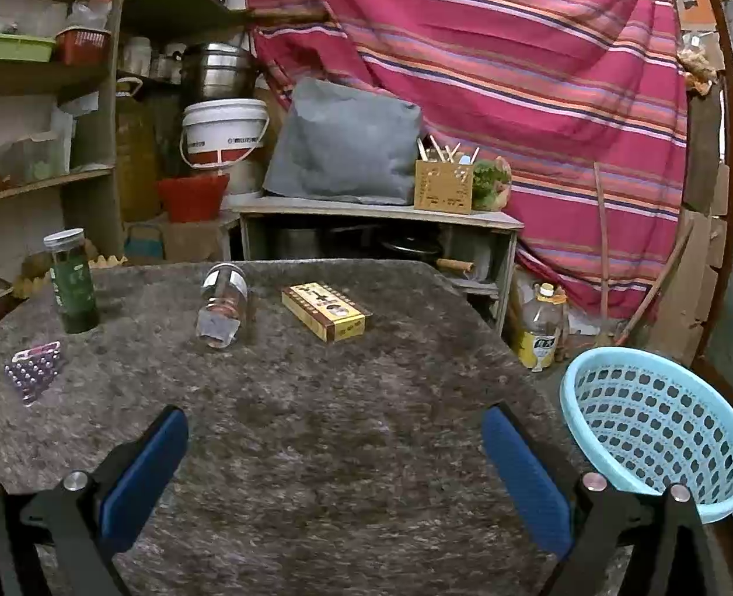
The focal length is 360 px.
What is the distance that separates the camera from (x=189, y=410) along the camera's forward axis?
0.257 m

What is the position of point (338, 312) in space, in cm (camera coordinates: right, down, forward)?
(-3.1, 1.6, 39.9)

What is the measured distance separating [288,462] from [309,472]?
0.056ft

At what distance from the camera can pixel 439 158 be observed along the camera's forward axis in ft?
3.018

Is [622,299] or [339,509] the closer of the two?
[339,509]

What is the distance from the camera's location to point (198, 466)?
0.203m

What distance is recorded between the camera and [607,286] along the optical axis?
1.253 meters

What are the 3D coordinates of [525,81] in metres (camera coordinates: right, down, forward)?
(0.604, -0.789, 1.056)

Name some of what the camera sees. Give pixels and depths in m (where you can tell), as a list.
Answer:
- yellow box (325, 311): 0.398 m
- white bucket (221, 132): 0.996 m
- oil bottle (542, 335): 1.128 m
- grey cushion (344, 145): 0.931 m
- upright green jar (73, 281): 0.336 m
- light blue basket (652, 425)

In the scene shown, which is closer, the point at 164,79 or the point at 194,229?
the point at 194,229

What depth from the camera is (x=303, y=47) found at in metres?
1.065

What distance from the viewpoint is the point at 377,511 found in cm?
18.5

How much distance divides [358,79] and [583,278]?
1164 millimetres

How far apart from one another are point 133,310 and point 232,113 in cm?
82.9

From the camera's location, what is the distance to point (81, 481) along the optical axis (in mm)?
55

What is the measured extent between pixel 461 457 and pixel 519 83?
1320mm

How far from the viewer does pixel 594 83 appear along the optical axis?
101.2 cm

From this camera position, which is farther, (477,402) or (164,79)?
(164,79)
